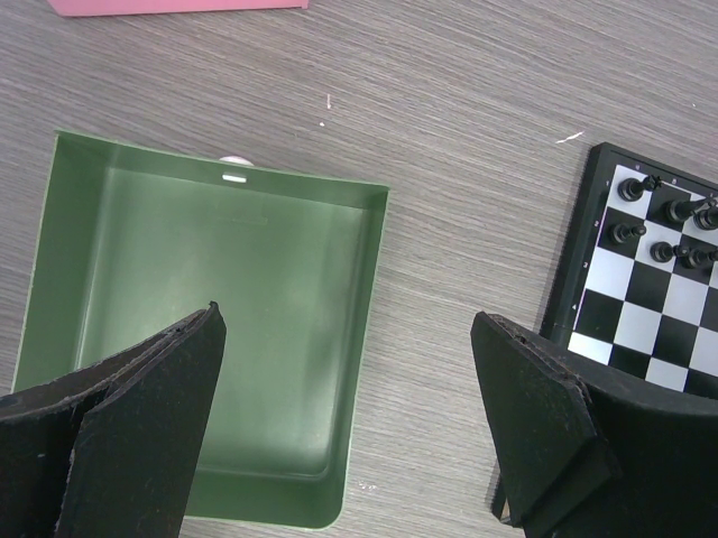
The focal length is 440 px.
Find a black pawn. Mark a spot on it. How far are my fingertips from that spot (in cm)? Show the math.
Where the fingertips would meet: pixel (350, 325), depth ~ 14.9 cm
Black pawn: pixel (632, 187), depth ~ 31.8 cm
Forward = object depth - fingertip depth = 31.8 - 14.9 = 16.9 cm
Right of the fingertips ~ 20.2 cm
Down from the fingertips ~ -7.9 cm
Straight-line distance = sqrt(forward**2 + right**2 + down**2) = sqrt(16.9**2 + 20.2**2 + (-7.9)**2) = 27.5 cm
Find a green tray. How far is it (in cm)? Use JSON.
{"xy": [153, 234], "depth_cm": 29.3}
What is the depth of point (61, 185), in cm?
24.4
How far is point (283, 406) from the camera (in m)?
0.298
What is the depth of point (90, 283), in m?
0.284
